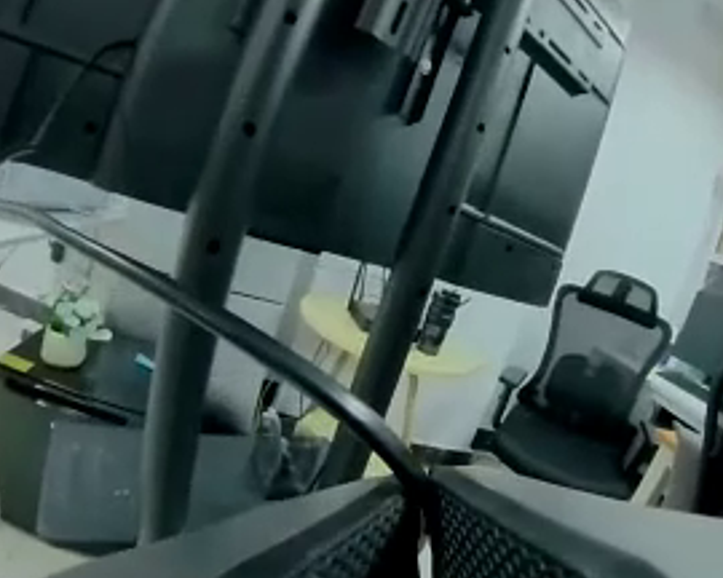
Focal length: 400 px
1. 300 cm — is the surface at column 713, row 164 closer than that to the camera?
Yes
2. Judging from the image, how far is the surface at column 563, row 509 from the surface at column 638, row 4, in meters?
2.49
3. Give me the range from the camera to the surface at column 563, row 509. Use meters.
0.07
